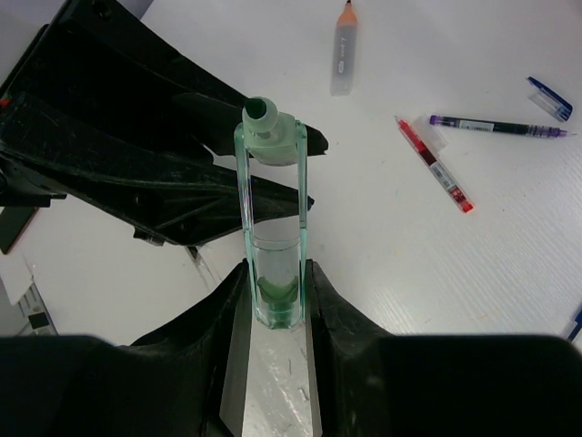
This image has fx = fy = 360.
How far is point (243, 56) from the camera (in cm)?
46.8
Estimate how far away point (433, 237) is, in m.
0.368
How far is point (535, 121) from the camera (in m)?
0.323
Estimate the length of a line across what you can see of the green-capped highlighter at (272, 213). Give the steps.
Actual size ≈ 2.6 cm
Opposite edges: (241, 213), (306, 213)
Size in the image = 306 - 241 = 65 px
